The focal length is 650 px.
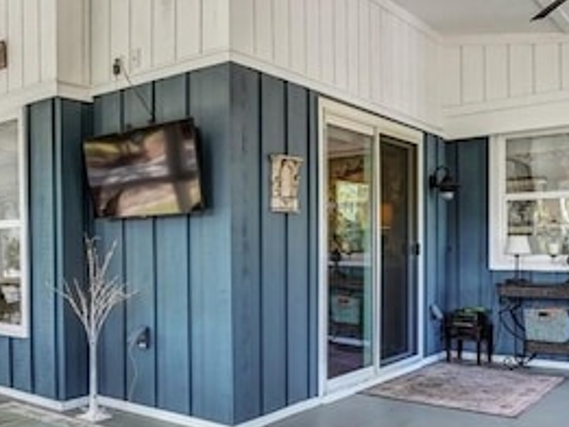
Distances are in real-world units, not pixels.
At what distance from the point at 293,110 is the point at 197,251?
1264mm

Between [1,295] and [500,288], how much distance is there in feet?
15.5

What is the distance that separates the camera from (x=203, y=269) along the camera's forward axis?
4.20 meters

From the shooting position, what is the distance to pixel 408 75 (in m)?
6.54

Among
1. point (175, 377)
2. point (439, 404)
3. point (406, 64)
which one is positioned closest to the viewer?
point (175, 377)

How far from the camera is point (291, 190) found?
4633 mm

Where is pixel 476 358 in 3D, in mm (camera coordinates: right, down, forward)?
(1859, 1483, 7067)

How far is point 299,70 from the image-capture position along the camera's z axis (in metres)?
4.82

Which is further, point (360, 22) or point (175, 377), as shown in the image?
point (360, 22)

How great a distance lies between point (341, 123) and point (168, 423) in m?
2.70

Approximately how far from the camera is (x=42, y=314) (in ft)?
15.2

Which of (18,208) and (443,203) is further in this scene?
(443,203)

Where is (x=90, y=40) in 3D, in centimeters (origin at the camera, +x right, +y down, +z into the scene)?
(-147, -131, 479)

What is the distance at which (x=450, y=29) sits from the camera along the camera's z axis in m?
6.91

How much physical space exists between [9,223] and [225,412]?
233 cm

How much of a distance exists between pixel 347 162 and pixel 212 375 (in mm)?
2245

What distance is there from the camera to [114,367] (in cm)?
458

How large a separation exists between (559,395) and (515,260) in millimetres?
1819

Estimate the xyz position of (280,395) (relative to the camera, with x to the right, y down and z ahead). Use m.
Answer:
(-0.05, 1.25, 4.47)

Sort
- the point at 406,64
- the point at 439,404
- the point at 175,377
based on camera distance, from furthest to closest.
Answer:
the point at 406,64, the point at 439,404, the point at 175,377

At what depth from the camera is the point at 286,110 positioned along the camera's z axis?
4.69m

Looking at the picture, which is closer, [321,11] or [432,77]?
[321,11]

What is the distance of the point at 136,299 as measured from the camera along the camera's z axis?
178 inches
